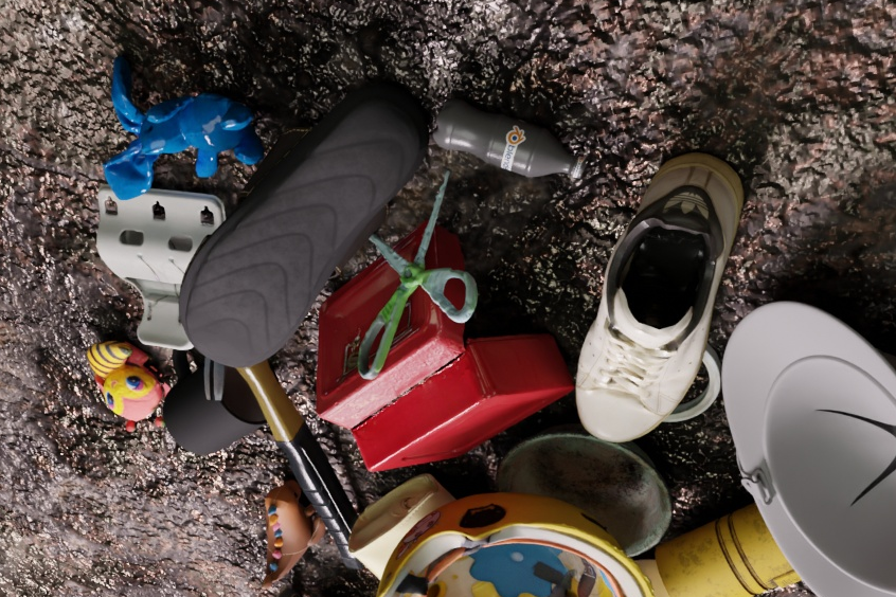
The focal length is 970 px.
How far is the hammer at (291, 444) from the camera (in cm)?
92.3
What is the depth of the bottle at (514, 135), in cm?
69.3
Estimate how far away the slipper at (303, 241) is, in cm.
75.9
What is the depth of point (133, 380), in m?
0.960
